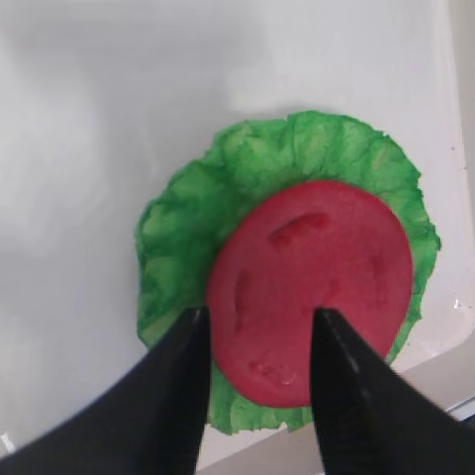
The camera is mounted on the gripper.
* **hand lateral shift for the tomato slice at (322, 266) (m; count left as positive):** -0.021
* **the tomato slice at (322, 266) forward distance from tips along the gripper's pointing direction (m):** 0.044
